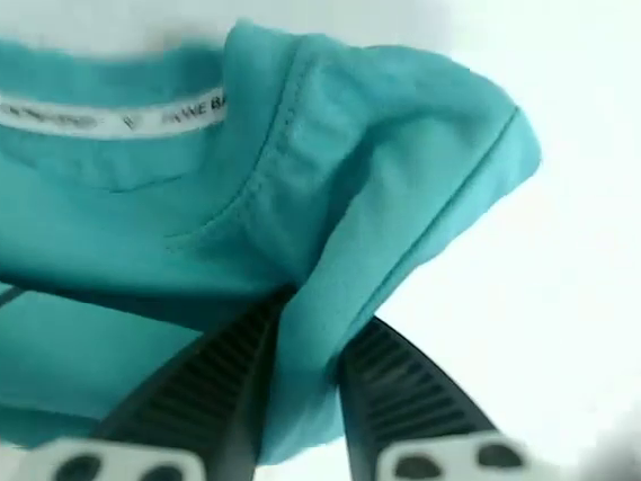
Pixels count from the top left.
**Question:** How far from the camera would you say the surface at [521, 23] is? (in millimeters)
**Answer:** 161 mm

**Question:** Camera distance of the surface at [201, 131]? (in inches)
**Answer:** 5.6 in

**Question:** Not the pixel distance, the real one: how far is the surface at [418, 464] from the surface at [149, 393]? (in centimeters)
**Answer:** 4.8 cm

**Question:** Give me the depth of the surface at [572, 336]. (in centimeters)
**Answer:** 18.9 cm

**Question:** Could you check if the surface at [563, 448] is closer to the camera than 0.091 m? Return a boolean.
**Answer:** False

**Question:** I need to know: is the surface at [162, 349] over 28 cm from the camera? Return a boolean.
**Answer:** False

